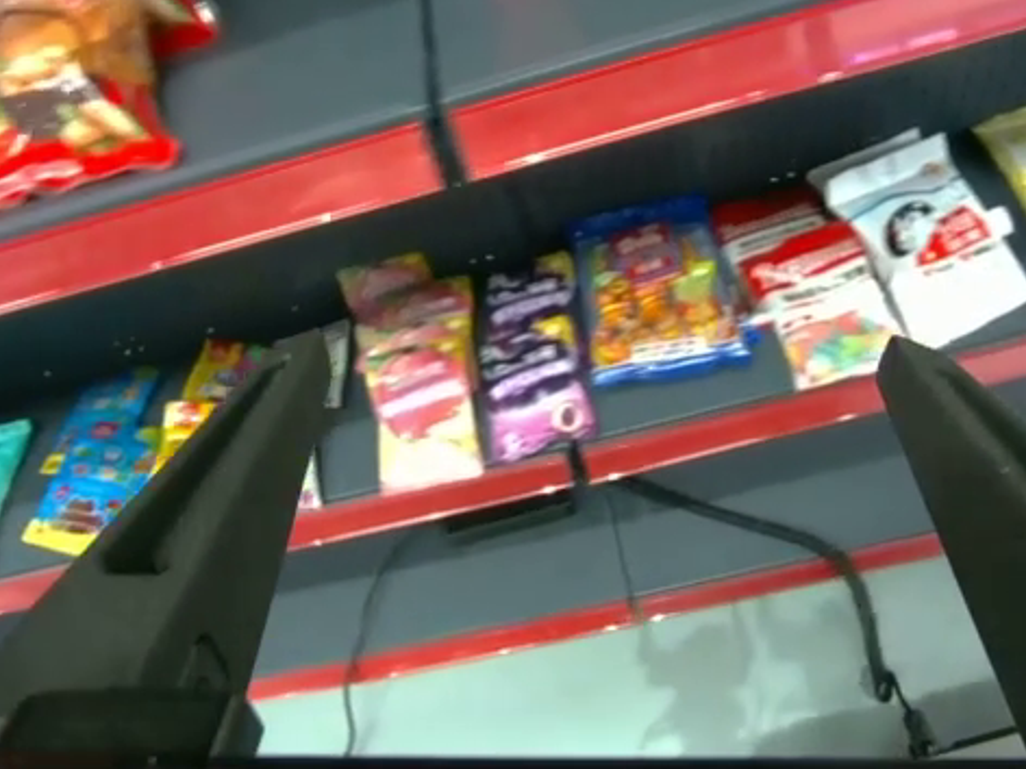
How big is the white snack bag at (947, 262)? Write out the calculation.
Physical span ~ 20.9 cm
Endpoints: (882, 157), (984, 321)
Span in the image = sqrt((984 - 882)**2 + (321 - 157)**2) = 193 px
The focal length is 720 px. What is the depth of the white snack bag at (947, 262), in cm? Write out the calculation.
Depth = focal length * physical span / span in the image = 720 * 20.9 / 193 = 78.0 cm
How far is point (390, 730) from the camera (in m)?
1.093
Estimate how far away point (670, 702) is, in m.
1.041
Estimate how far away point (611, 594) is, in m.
1.055
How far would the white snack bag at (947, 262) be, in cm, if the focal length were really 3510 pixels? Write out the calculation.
Depth = focal length * physical span / span in the image = 3510 * 20.9 / 193 = 380.1 cm
